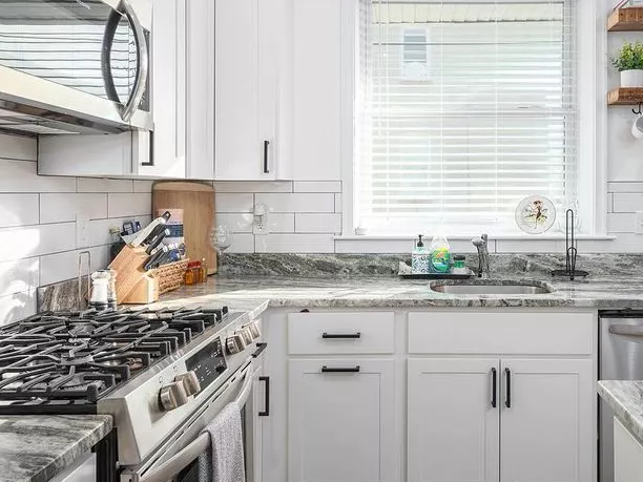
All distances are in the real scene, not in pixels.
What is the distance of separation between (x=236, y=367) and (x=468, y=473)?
1.06 m

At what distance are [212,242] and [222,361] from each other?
135cm

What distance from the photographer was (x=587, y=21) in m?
3.12

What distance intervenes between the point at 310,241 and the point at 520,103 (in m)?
1.22

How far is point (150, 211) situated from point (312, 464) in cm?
126

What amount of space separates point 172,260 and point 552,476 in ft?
5.56

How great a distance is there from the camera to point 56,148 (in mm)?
2237

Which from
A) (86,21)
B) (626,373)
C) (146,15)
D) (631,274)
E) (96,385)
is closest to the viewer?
(96,385)

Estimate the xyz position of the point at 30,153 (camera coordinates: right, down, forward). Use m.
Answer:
(-0.87, -0.27, 2.24)

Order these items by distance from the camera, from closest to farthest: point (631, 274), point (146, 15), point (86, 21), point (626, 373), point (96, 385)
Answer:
point (96, 385), point (86, 21), point (146, 15), point (626, 373), point (631, 274)

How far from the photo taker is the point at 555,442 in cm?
259

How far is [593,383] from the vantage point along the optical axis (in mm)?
2544

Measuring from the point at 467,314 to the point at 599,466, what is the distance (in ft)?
2.56

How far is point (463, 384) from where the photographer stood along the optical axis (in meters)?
2.62

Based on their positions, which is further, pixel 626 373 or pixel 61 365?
pixel 626 373

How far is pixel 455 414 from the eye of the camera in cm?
264

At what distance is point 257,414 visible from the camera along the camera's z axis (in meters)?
2.69

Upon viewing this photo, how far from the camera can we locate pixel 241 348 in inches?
84.4

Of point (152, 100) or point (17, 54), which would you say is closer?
point (17, 54)

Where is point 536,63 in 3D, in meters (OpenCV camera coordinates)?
(1.05, -0.87, 3.25)

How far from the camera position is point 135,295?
2518mm

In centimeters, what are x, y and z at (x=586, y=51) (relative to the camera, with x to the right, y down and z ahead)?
(126, -90, 314)

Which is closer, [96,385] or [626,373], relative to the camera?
[96,385]
